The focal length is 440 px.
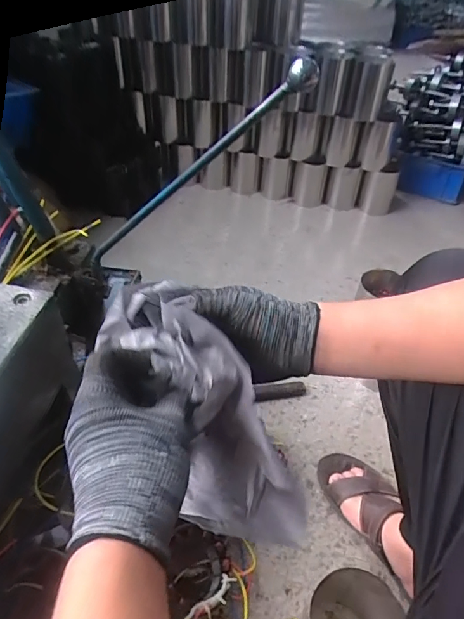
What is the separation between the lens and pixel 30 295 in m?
0.511

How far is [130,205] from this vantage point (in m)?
1.588

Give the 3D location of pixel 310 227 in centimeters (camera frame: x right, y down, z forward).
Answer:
(26.7, -28.0, 148.8)

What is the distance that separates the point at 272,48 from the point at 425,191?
2.497 ft

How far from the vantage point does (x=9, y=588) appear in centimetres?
53.7

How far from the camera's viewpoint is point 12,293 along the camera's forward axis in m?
0.515

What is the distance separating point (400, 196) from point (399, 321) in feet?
4.599

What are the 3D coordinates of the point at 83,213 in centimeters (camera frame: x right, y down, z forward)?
(-51.6, -33.3, 151.6)

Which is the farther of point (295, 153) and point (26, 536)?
point (295, 153)

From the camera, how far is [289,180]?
1570 millimetres

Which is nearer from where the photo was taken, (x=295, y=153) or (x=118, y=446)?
(x=118, y=446)

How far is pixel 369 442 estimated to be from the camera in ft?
2.900

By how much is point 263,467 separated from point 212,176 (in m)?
1.412

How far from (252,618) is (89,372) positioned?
565mm

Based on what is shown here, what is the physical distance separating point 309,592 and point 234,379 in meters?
0.534

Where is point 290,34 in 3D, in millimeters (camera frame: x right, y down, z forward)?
(180, -855, 1359)

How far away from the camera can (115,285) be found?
0.833 m

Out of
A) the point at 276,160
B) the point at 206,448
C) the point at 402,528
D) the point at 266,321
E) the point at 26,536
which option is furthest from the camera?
the point at 276,160

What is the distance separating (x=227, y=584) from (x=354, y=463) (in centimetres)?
32.5

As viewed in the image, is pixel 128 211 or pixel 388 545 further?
pixel 128 211

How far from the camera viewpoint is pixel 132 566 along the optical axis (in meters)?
0.222

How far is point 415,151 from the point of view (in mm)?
1592

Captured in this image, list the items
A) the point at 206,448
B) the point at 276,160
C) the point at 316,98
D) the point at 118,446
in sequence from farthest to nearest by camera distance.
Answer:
the point at 276,160, the point at 316,98, the point at 206,448, the point at 118,446
